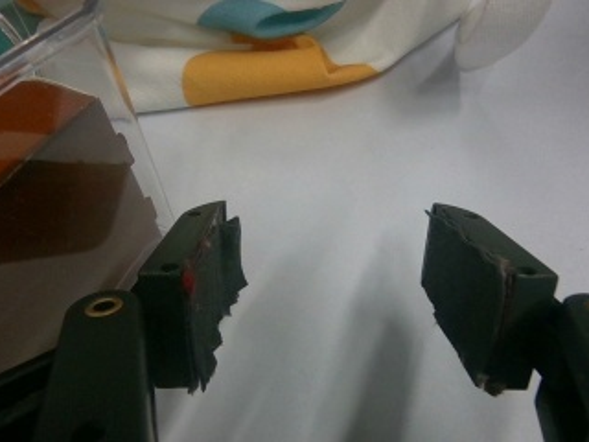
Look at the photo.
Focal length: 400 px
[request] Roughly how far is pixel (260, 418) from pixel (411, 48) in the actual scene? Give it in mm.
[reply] 166 mm.
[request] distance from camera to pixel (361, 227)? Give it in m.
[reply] 0.136 m.
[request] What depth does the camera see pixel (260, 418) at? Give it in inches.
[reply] 4.0 in.
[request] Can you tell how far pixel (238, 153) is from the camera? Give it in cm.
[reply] 15.5 cm.
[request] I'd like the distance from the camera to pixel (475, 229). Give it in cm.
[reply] 8.3 cm.
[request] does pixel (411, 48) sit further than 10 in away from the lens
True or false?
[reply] False.
